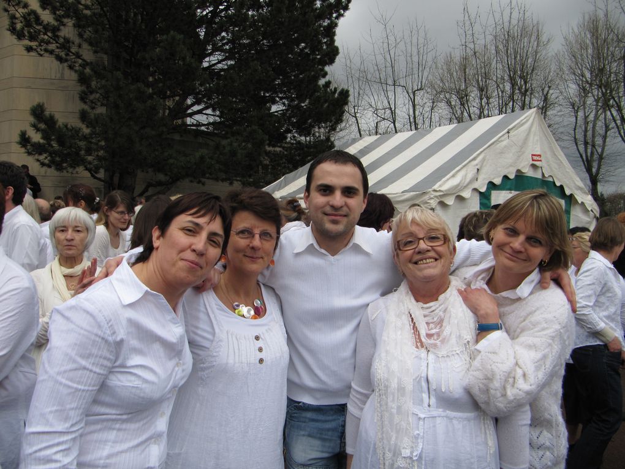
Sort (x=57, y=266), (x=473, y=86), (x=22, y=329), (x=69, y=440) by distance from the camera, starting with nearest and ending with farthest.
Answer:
(x=69, y=440)
(x=22, y=329)
(x=57, y=266)
(x=473, y=86)

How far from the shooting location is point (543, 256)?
199cm

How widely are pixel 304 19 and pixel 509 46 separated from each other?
9.27 metres

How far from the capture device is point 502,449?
6.18 ft

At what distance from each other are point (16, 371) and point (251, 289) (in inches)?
38.8

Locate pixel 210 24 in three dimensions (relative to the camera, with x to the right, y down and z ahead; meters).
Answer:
(-2.64, -5.44, 11.94)

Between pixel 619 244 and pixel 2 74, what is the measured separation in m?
15.4

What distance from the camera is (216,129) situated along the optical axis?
1243cm

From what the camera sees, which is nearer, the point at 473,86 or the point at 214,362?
the point at 214,362

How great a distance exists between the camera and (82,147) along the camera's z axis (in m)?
10.6

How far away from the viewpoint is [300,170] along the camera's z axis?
1084 centimetres

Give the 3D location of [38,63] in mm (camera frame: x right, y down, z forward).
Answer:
(-7661, -4776, 12883)

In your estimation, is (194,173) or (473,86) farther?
(473,86)

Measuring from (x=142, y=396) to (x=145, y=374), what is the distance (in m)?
0.07

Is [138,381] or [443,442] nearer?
[138,381]

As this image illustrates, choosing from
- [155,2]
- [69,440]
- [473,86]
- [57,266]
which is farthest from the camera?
[473,86]

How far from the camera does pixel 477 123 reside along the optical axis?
9047mm

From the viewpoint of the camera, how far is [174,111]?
11852 millimetres

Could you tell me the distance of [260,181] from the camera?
1212cm

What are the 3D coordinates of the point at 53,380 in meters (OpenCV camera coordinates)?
(-0.75, 0.42, 1.33)

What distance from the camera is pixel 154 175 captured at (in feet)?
40.0

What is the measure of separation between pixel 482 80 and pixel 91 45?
13634 mm

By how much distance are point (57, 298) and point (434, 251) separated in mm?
2377
